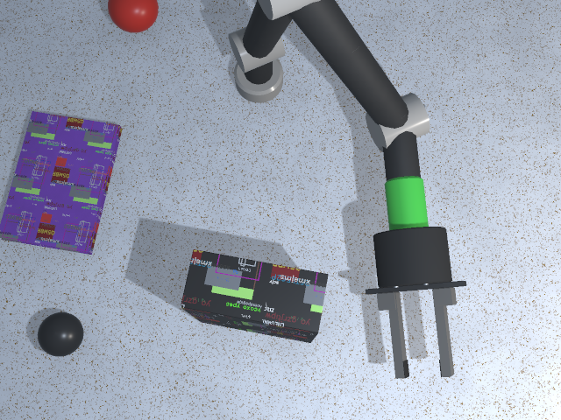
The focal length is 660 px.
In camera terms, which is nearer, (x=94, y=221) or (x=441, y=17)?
(x=94, y=221)

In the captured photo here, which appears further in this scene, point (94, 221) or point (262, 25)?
point (94, 221)

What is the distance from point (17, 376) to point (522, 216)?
71.8 centimetres

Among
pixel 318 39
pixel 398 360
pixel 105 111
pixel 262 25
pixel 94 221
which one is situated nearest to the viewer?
pixel 318 39

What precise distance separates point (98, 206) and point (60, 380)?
23.6 cm

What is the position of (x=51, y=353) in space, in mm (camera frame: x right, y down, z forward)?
(-290, 181, 836)

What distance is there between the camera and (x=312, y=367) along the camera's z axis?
0.872m

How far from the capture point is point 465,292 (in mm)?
897

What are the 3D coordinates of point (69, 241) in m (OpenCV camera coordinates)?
(-0.286, 0.042, 0.898)

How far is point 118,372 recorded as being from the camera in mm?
871

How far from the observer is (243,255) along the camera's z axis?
2.985ft

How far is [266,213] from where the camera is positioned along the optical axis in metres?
0.924

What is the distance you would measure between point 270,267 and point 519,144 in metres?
0.453

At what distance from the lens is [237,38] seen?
33.11 inches

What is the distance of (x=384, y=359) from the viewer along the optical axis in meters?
0.875

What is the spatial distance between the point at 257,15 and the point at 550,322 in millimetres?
562

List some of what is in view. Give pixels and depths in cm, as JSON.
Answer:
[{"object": "box", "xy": [254, 296], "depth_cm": 70.6}, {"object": "ball", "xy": [60, 334], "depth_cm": 82.8}]

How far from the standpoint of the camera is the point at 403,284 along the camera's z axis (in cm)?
72.9
